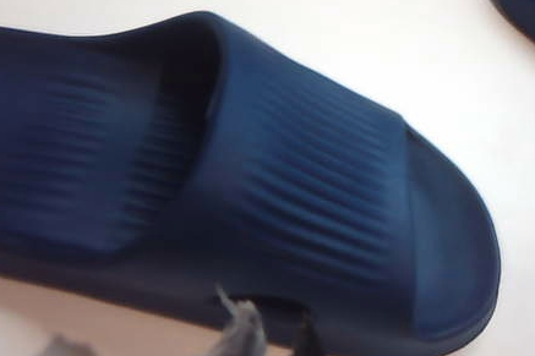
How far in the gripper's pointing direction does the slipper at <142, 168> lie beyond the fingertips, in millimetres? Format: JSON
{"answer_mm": 110}
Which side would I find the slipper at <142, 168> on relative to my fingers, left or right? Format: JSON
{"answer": "left"}
